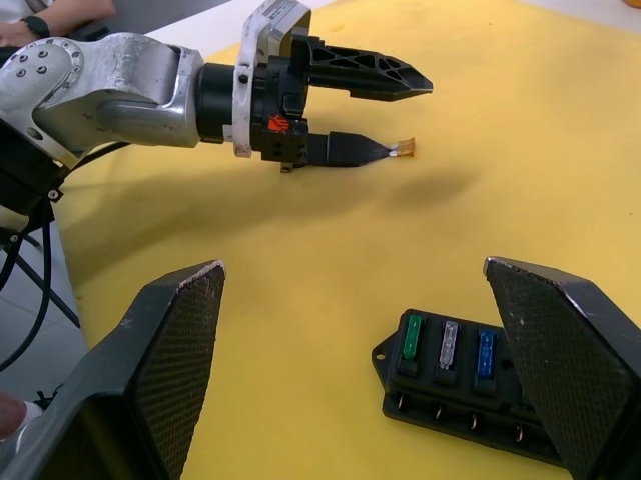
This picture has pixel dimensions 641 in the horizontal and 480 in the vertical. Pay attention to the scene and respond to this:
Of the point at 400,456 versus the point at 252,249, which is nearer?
the point at 400,456

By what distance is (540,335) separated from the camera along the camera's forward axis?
80 mm

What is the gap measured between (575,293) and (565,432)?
2.5 cm

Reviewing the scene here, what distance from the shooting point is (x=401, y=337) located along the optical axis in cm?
18.1

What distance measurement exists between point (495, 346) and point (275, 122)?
16.9 centimetres

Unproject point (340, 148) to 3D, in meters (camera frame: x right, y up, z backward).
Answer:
(0.012, 0.067, -0.296)

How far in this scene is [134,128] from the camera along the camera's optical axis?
9.50 inches

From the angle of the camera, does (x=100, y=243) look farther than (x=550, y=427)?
Yes

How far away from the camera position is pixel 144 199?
11.84 inches

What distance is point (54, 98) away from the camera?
0.738 ft

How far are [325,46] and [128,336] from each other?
0.722ft

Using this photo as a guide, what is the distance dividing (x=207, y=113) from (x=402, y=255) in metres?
0.146

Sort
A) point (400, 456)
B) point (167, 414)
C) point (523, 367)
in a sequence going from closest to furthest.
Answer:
1. point (167, 414)
2. point (523, 367)
3. point (400, 456)

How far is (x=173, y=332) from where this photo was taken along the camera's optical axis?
6.9 cm

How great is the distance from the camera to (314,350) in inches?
8.03

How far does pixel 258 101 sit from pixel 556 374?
21.2 centimetres

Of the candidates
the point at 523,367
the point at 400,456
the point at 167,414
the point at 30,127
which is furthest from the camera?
the point at 30,127

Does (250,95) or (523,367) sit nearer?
(523,367)

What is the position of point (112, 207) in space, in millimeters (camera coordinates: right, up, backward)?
(-162, 23, -302)

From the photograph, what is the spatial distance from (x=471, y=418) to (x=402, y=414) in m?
0.029

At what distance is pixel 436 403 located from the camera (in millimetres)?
171

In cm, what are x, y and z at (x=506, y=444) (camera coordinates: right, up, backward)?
(7.4, -8.4, -16.1)

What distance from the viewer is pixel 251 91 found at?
0.770 ft
